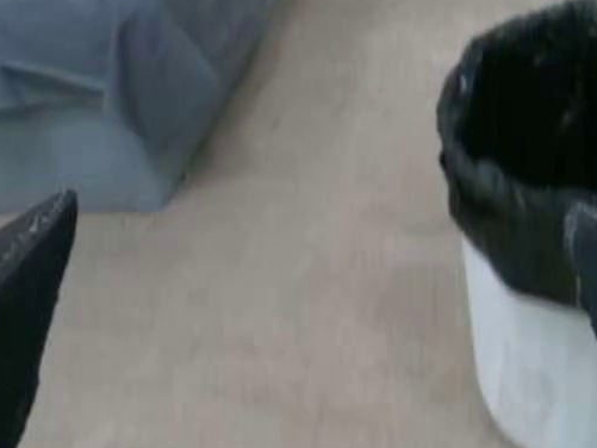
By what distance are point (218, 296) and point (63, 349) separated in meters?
0.229

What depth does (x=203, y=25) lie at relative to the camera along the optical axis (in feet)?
3.190

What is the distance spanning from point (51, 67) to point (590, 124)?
712mm

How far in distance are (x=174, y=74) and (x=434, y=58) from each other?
500mm

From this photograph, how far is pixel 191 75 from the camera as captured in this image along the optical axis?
88.0cm

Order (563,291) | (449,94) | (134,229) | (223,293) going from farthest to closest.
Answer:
1. (134,229)
2. (223,293)
3. (449,94)
4. (563,291)

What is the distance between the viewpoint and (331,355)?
2.320 feet

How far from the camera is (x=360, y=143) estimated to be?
0.979 m

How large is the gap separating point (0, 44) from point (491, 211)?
2.451 feet

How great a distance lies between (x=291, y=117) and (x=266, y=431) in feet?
1.750

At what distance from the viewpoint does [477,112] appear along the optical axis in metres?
0.542

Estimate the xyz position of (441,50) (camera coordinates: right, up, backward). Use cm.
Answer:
(26.8, 24.3, -111.8)

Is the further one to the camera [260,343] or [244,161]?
[244,161]

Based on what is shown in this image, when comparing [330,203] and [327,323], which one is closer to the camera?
[327,323]

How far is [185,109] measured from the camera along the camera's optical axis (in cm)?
88.9

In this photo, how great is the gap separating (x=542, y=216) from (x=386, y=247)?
0.405m

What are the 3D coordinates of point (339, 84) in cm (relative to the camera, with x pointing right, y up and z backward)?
(7.7, 19.9, -112.0)

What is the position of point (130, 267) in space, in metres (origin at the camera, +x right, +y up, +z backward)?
(-0.262, -0.052, -0.897)

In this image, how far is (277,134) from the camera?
41.53 inches

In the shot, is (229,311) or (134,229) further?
(134,229)

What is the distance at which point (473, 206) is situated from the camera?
458mm

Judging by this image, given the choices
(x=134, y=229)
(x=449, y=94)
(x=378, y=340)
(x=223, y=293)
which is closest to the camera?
(x=449, y=94)

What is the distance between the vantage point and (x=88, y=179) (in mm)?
982
